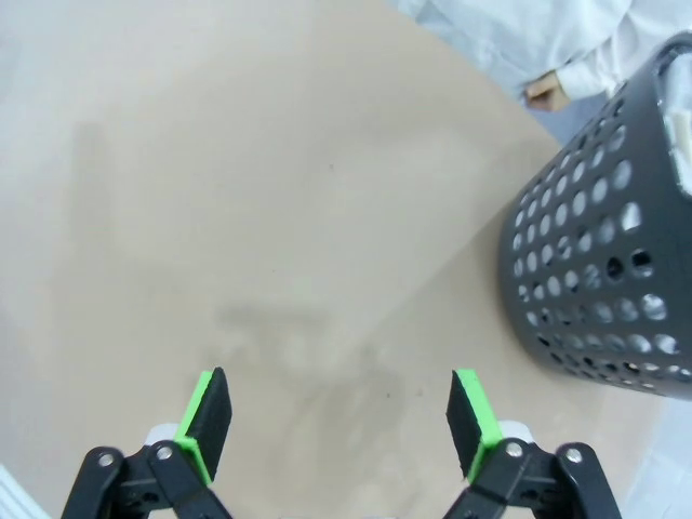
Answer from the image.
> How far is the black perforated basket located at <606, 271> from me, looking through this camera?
The camera is 0.18 m from the black perforated basket located at <606, 271>.
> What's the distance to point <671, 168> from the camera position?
It's 0.12 m away.
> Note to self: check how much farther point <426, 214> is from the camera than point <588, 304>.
About 0.12 m further away.
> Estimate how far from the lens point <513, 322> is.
Close to 0.30 m.
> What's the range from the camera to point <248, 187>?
That's 0.29 m.
